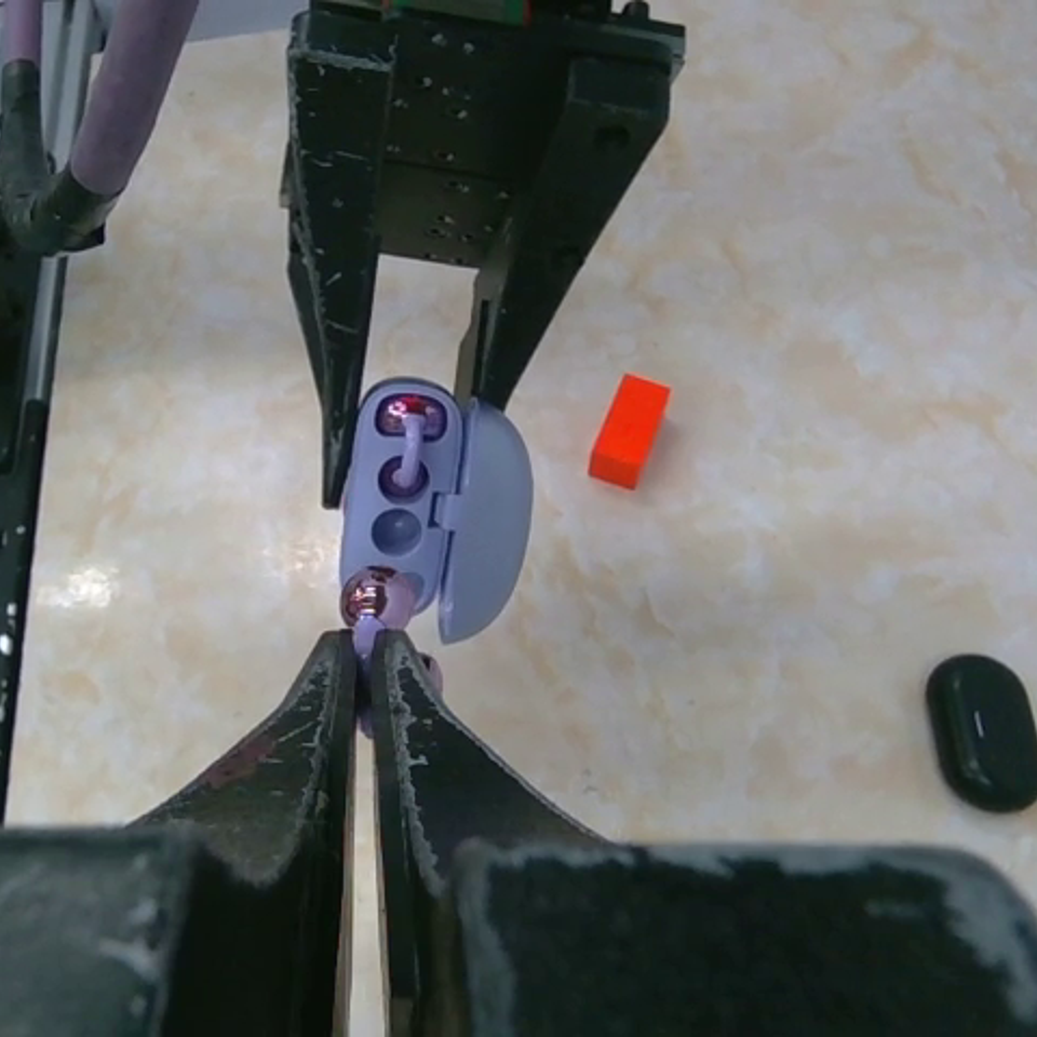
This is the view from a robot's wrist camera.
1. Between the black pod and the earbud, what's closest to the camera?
the earbud
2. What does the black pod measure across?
3.9 cm
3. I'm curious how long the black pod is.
6.5 cm
